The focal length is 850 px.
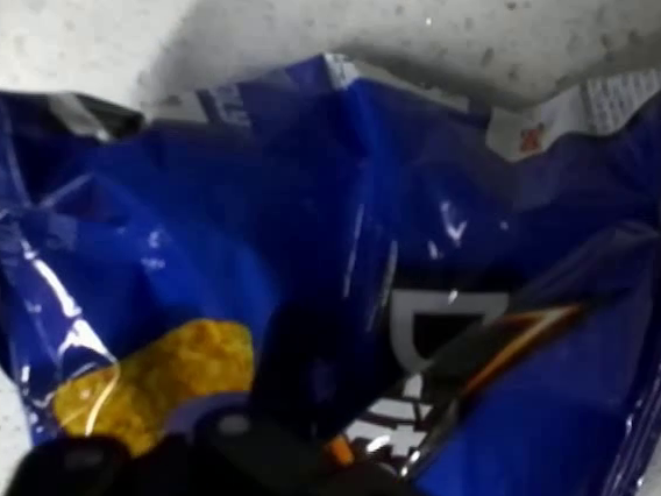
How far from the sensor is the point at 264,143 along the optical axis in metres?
0.150

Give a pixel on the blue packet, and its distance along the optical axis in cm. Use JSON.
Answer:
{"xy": [350, 238], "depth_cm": 14.3}

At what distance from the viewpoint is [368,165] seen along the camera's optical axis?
0.482ft

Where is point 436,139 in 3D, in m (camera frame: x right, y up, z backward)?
(0.019, 0.020, -0.155)

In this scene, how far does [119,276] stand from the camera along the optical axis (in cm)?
14.3

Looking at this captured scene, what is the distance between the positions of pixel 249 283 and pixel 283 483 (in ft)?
0.150

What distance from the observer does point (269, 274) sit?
139 millimetres

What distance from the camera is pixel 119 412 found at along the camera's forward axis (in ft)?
0.473

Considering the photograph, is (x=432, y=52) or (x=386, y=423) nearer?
(x=386, y=423)

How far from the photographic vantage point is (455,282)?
0.474 feet

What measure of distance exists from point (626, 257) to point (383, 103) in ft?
0.170

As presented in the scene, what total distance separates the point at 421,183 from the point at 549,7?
0.050 m

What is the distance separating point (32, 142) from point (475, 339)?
0.261 ft

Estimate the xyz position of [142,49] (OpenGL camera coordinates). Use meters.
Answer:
(-0.039, 0.041, -0.179)

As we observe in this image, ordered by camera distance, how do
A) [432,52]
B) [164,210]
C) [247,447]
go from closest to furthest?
[247,447] → [164,210] → [432,52]

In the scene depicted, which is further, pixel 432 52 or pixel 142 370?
pixel 432 52

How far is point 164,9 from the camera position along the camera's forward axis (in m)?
0.175

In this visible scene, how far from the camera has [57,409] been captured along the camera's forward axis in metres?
0.147
